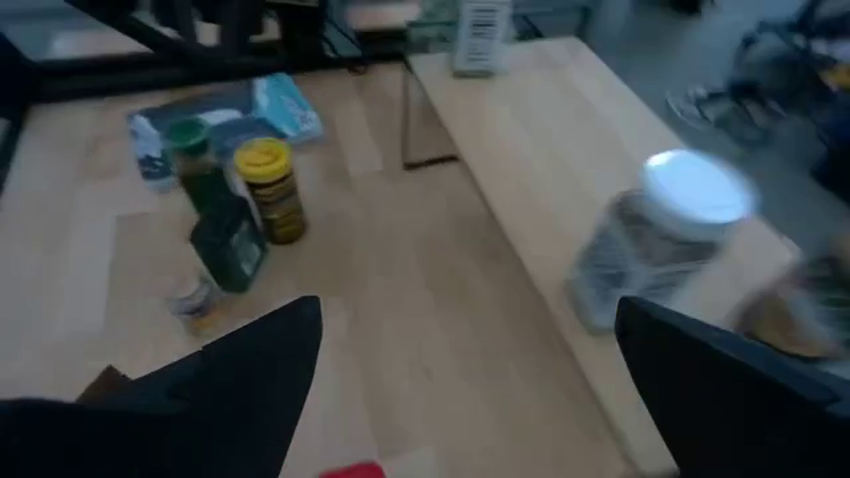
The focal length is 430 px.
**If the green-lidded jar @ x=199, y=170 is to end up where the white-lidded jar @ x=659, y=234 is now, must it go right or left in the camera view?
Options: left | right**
right

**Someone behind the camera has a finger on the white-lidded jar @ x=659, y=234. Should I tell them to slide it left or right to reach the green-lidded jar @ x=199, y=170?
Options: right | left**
left

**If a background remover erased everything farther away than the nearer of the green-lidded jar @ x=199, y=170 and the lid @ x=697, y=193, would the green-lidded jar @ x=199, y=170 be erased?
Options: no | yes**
yes

